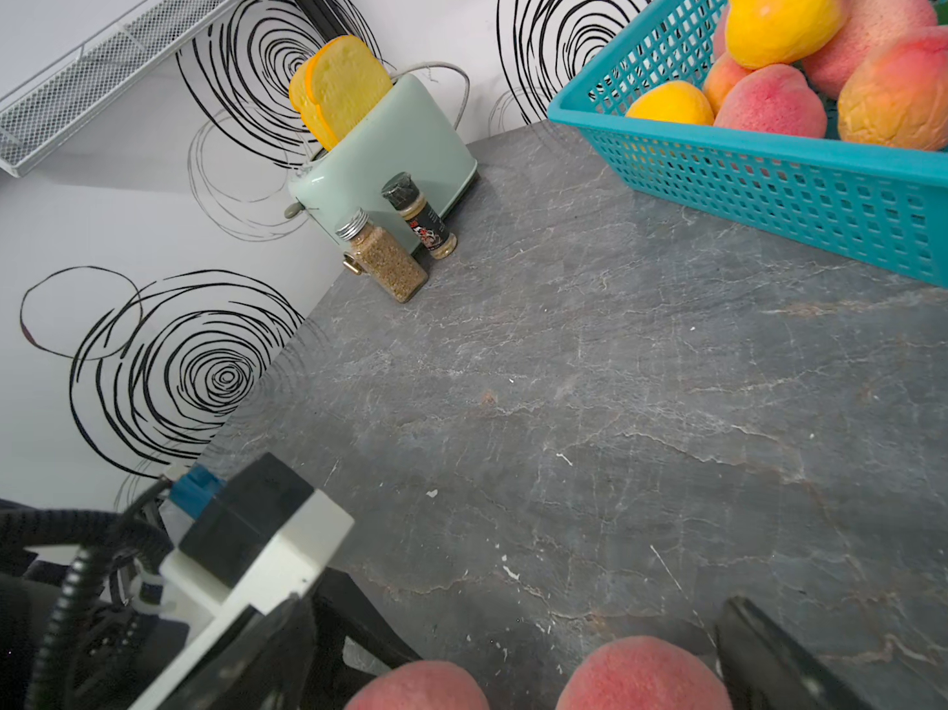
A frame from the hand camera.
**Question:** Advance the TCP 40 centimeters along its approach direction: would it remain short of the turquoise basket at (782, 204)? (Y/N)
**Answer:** N

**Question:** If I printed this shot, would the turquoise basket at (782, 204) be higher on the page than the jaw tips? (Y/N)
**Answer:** Y

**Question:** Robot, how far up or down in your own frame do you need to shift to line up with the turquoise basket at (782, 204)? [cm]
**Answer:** up: 2.9 centimeters

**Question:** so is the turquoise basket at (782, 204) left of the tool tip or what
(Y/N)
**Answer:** N

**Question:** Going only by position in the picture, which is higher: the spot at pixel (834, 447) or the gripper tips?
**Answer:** the spot at pixel (834, 447)

